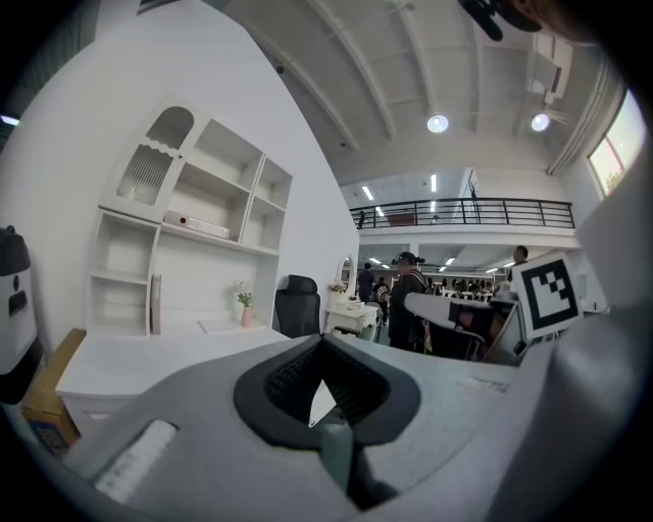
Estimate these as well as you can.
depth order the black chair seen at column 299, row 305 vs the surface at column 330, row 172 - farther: The surface at column 330, row 172.
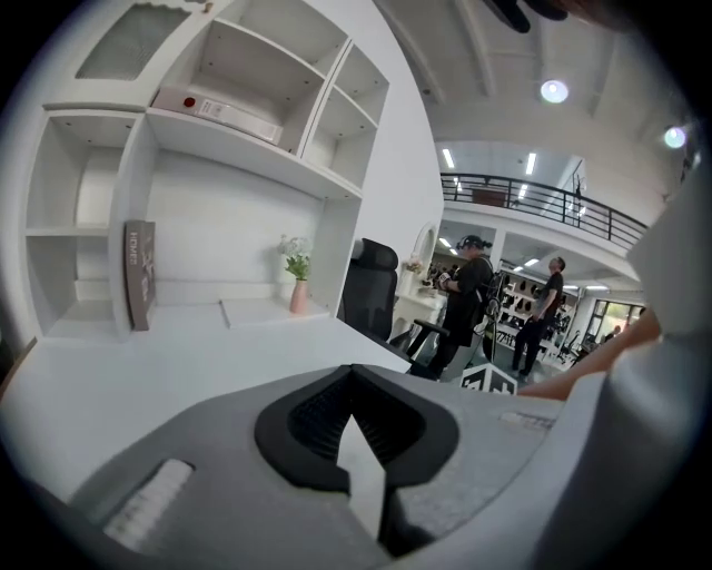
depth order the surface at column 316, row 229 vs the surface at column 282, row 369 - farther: The surface at column 316, row 229.
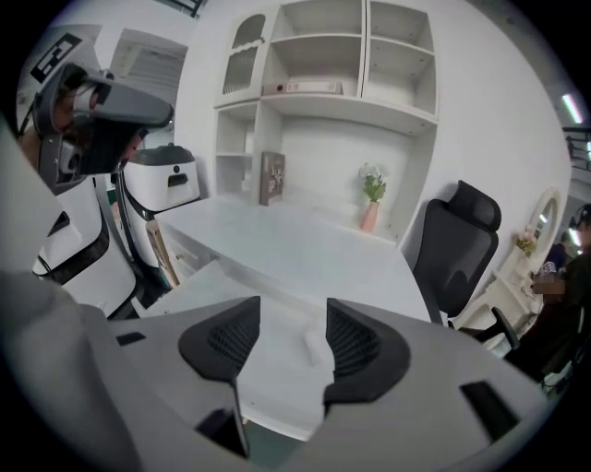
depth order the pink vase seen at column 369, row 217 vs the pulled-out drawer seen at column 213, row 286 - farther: The pink vase.
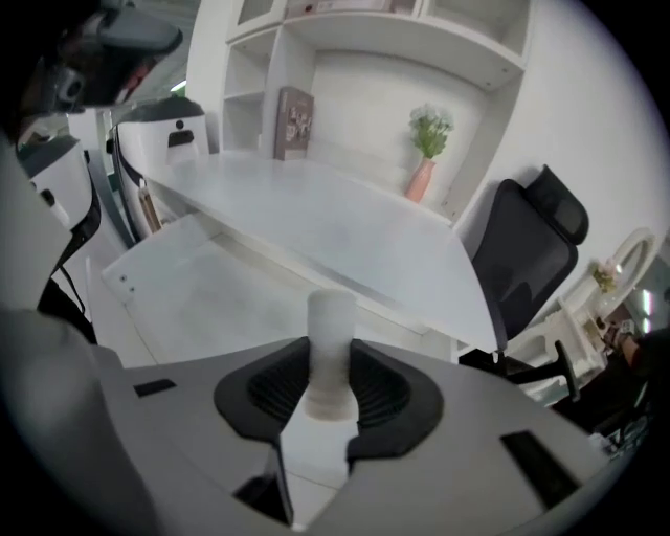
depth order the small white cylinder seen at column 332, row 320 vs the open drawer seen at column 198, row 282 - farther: The open drawer.
